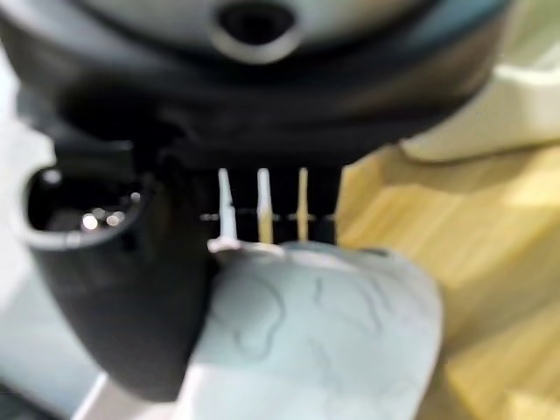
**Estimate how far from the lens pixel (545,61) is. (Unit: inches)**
Pixel (545,61) sits about 4.9 inches away.

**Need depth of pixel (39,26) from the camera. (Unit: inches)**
1.5 inches from the camera.

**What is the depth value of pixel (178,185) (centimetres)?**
Roughly 6.5 centimetres from the viewpoint.

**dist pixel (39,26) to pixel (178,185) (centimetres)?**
approx 3.5 centimetres

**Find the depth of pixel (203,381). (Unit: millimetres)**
Depth: 70 millimetres.

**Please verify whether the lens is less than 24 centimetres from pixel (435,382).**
yes

